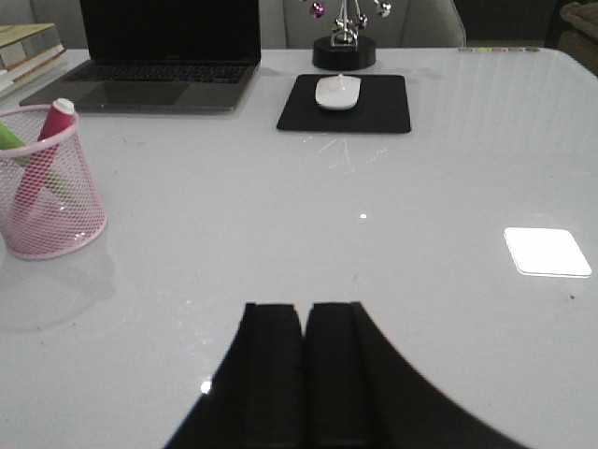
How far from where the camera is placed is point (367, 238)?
0.387m

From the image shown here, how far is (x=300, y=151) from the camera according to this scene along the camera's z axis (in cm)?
52.0

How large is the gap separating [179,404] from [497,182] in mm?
351

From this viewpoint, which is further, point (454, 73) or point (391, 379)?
point (454, 73)

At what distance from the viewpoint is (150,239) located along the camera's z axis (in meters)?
0.395

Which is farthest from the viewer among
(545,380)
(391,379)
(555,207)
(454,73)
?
(454,73)

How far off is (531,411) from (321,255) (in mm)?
175

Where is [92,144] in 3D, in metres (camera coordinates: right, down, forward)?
(-0.242, -0.082, 0.550)

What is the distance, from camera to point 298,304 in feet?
1.077

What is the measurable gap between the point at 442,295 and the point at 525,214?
0.137 metres

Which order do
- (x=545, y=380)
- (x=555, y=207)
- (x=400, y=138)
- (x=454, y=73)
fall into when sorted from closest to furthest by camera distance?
(x=545, y=380) → (x=555, y=207) → (x=400, y=138) → (x=454, y=73)

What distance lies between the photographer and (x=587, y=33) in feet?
4.452

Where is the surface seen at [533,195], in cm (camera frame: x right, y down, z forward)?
(22.2, -1.7, 43.3)

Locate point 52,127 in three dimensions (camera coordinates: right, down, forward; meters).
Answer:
(-0.181, -0.064, 0.345)

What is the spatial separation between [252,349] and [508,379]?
23.8cm

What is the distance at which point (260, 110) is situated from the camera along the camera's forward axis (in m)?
0.621

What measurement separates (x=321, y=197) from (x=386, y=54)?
474 mm

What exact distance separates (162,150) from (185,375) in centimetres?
31.5

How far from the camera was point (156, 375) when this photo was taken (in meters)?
0.284

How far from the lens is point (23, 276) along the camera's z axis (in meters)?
0.362

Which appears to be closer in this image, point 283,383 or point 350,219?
point 283,383

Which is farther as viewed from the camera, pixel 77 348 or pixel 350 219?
pixel 350 219

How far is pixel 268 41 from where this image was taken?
0.965 meters
